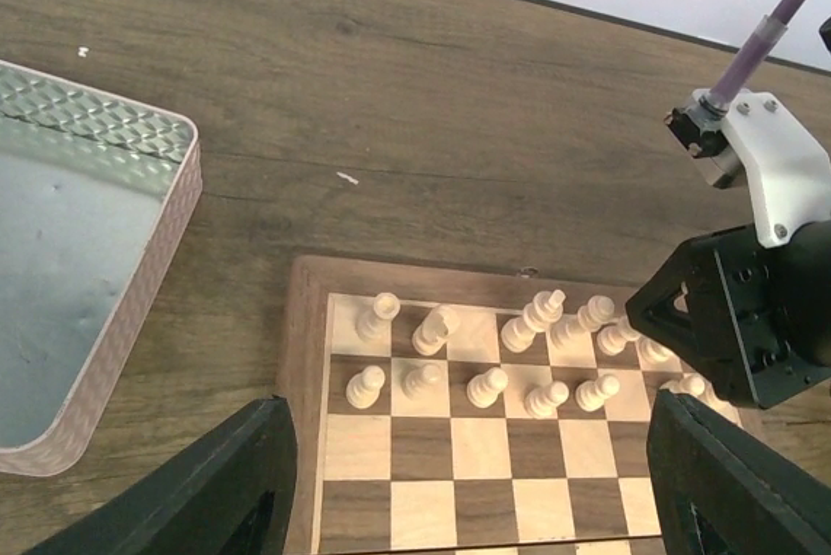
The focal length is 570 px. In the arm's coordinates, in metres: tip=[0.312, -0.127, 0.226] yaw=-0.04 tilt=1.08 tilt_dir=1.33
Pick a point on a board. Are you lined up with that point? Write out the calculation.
Board: pixel (408, 475)
Going straight down, the gripper lands at: (324, 543)
Gap right in the picture ≈ 0.035 m
Gap up in the picture ≈ 0.029 m
Picture right, in the arm's axes = (cos(yaw), sin(yaw)) = (cos(-0.04), sin(-0.04)) = (0.999, -0.040)
Picture up, in the arm's axes = (-sin(yaw), cos(yaw)) = (0.040, 0.999)
Move = gap right × picture right + gap up × picture up = 0.035 × (0.999, -0.040) + 0.029 × (0.040, 0.999) = (0.036, 0.028) m
Target = tip + move = (0.312, -0.127) + (0.036, 0.028) = (0.348, -0.099) m
Length of the move = √(0.036² + 0.028²) = 0.046 m
Lined up (within 0.02 m)? 0.046 ≥ 0.02, so no
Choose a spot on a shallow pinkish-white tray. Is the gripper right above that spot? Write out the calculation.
Shallow pinkish-white tray: pixel (101, 179)
Going straight down, the gripper lands at: (324, 543)
Gap right in the picture ≈ -0.145 m
Gap up in the picture ≈ 0.174 m
Picture right, in the arm's axes = (cos(yaw), sin(yaw)) = (cos(-0.04), sin(-0.04)) = (0.999, -0.040)
Picture up, in the arm's axes = (-sin(yaw), cos(yaw)) = (0.040, 0.999)
Move = gap right × picture right + gap up × picture up = -0.145 × (0.999, -0.040) + 0.174 × (0.040, 0.999) = (-0.138, 0.180) m
Target = tip + move = (0.312, -0.127) + (-0.138, 0.180) = (0.174, 0.053) m
Length of the move = √((-0.138)² + 0.180²) = 0.227 m
Lined up (within 0.02 m)? 0.227 ≥ 0.02, so no
